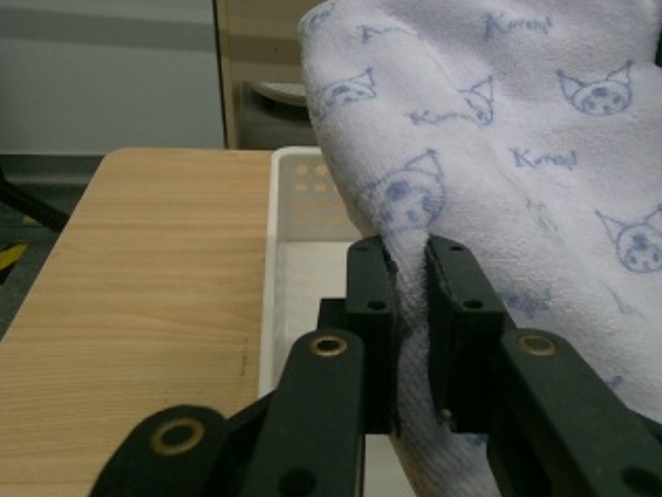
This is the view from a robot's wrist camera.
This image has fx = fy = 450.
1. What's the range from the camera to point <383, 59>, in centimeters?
I'd say 14.5 cm.
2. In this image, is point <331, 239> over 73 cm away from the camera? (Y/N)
N
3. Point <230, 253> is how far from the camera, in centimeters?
37.4 cm from the camera.
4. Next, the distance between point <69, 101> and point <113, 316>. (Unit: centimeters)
It's about 123.7 cm.
